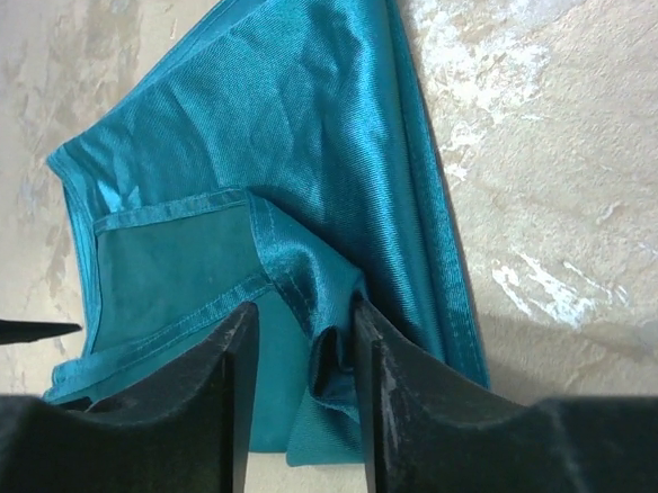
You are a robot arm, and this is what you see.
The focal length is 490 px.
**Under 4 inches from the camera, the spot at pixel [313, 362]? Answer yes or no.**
no

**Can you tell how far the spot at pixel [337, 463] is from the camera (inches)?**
6.3

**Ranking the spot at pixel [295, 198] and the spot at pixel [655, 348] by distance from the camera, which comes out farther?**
spot at pixel [295, 198]

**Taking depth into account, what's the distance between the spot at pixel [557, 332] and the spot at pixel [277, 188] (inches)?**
4.1

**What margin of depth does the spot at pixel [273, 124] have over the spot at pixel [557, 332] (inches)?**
2.3

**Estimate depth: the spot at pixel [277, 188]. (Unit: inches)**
7.1

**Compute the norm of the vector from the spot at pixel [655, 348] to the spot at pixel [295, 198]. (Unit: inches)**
4.4

